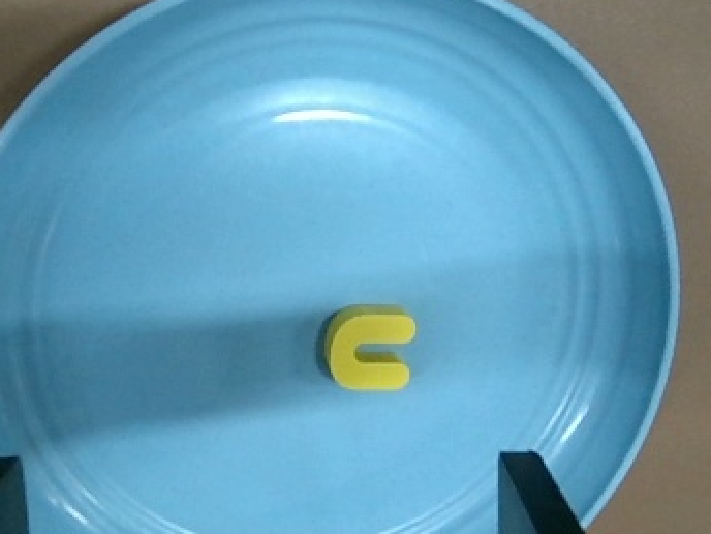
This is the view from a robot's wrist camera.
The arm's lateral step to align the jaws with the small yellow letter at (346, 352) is 2.0 cm right.
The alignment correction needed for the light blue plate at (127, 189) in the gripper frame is 3.8 cm left and 5.0 cm up.
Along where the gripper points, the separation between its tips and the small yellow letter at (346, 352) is 6.0 cm.
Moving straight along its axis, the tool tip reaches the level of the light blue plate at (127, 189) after 5.1 cm.
